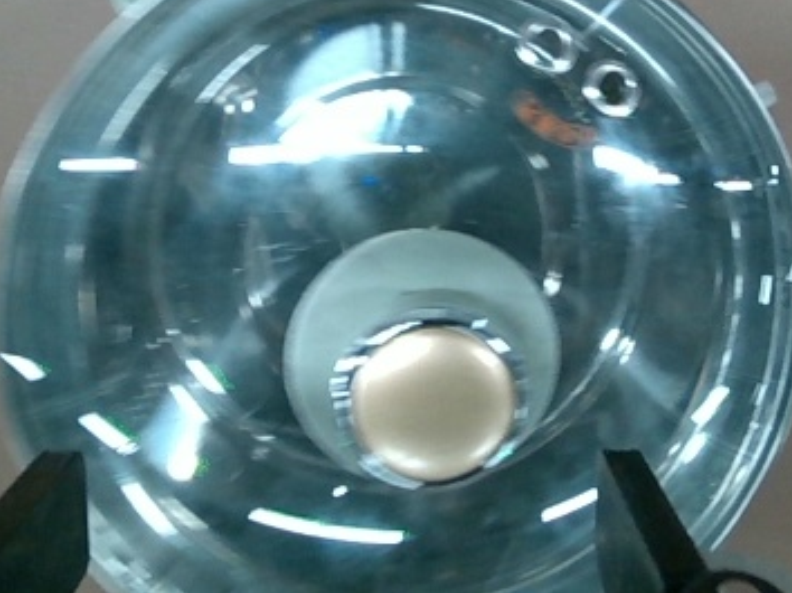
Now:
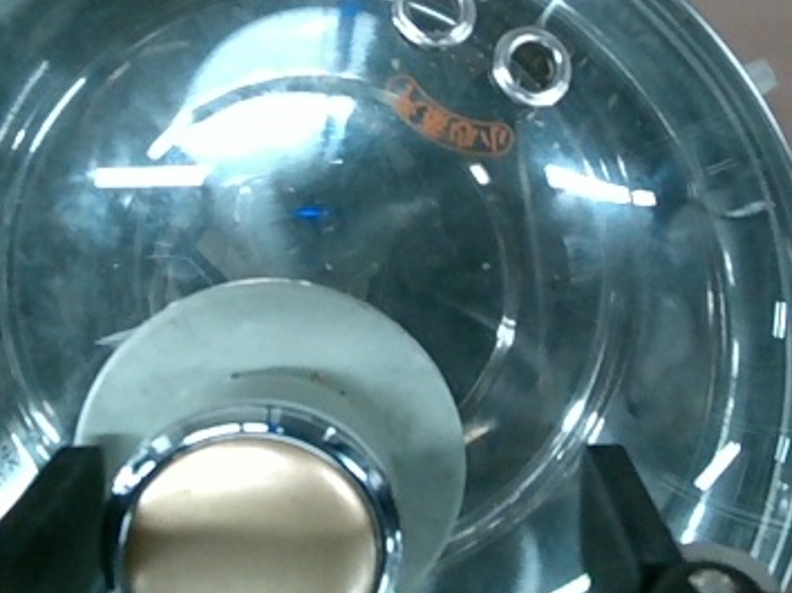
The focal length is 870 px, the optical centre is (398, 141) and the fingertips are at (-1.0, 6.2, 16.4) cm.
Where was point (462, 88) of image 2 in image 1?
[562, 101]
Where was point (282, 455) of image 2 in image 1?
[450, 340]
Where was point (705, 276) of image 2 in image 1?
[716, 249]
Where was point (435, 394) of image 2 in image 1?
[538, 312]
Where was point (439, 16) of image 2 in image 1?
[550, 51]
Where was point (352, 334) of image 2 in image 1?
[486, 266]
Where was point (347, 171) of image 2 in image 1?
[437, 151]
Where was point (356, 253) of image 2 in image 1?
[437, 214]
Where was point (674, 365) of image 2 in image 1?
[685, 317]
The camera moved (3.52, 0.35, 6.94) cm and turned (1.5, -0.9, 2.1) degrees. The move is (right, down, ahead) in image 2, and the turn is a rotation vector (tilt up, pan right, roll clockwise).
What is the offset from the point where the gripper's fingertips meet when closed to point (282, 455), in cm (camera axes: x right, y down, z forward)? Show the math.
Match in image 1: (450, 340)
Lens distortion: small
With the camera's turn undone = (450, 340) rotated by (-1.5, 0.9, -2.1) degrees = (472, 362)
Disparity in x = 472 - 282 = 190 px
Pixels from centre = 472 - 398 = 74 px
Depth = (focal length * move right - pixels from centre * move ahead) / disparity = (870 * 3.52 - 74 * 6.94) / 190 = (3062.4 - 513.56) / 190 = 2548.84 / 190 = 13.4 cm
Right of the camera = (x - centre x) * depth / focal length = (282 - 398) * 13.4 / 870 = -1.8 cm
Down from the camera = (y - centre y) * depth / focal length = (455 - 141) * 13.4 / 870 = 4.8 cm
From the fingertips = (right, down, depth) - fingertips = (-1.8, 4.8, 13.4) - (-1.0, 6.2, 16.4) = (-0.8, -1.4, -3.0) cm
Is that point where the fingertips would close? maybe
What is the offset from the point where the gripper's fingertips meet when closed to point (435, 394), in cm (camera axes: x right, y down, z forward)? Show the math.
Match in image 1: (538, 312)
Lens distortion: small
With the camera's turn undone = (538, 312) rotated by (-1.5, 0.9, -2.1) degrees = (560, 331)
Disparity in x = 560 - 435 = 125 px
Pixels from centre = 560 - 398 = 162 px
Depth = (focal length * move right - pixels from centre * move ahead) / disparity = (870 * 3.52 - 162 * 6.94) / 125 = (3062.4 - 1124.28) / 125 = 1938.12 / 125 = 15.5 cm
Right of the camera = (x - centre x) * depth / focal length = (435 - 398) * 15.5 / 870 = 0.7 cm
Down from the camera = (y - centre y) * depth / focal length = (394 - 141) * 15.5 / 870 = 4.5 cm
From the fingertips = (right, down, depth) - fingertips = (0.7, 4.5, 15.5) - (-1.0, 6.2, 16.4) = (1.7, -1.7, -0.9) cm
Is that point where the fingertips would close? maybe
